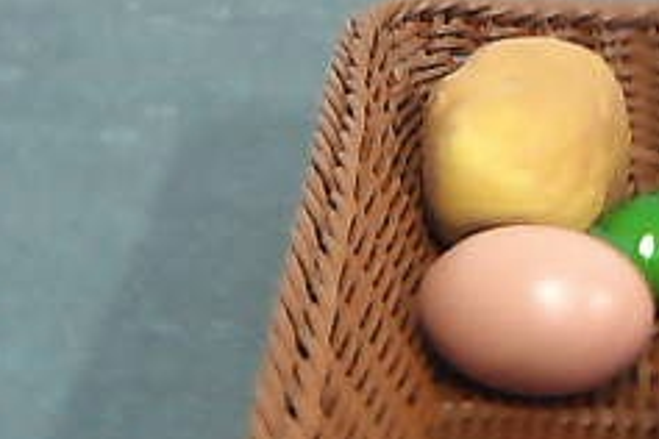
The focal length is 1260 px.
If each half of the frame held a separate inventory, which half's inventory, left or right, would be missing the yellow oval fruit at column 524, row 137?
Left.
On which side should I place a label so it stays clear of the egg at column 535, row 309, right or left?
Left.
